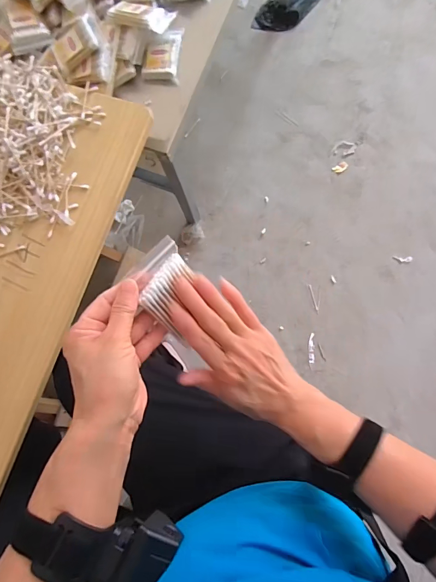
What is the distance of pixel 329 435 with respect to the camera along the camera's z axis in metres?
0.328

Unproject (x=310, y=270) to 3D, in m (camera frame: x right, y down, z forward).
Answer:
(0.245, -0.055, 0.970)

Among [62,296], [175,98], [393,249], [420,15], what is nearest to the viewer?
[62,296]

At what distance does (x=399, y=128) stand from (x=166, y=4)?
0.699 m

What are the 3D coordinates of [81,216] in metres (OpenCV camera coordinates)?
(-0.195, -0.106, 0.520)

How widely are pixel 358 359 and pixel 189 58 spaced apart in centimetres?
74.7

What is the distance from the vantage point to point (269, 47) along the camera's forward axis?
108.2 centimetres

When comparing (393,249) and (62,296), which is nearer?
(62,296)

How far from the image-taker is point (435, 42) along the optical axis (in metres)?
1.041

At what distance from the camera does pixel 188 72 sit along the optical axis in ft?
1.976

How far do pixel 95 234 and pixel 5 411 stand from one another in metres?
0.268

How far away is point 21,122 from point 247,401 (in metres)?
0.492

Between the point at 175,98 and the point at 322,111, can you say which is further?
the point at 322,111

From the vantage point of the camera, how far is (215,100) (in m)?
1.042

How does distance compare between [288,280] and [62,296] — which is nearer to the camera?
[62,296]

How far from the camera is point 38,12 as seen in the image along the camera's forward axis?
56.7 centimetres

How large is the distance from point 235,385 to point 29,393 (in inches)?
12.22

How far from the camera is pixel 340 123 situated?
3.311 feet

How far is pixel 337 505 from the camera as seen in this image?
1.299ft

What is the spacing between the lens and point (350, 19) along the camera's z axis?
41.23 inches

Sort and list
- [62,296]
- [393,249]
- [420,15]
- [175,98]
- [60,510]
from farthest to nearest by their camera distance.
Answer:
1. [420,15]
2. [393,249]
3. [175,98]
4. [62,296]
5. [60,510]

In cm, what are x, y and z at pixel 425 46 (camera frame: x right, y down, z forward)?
(59.7, -70.5, 105.0)

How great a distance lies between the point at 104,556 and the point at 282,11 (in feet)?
4.243
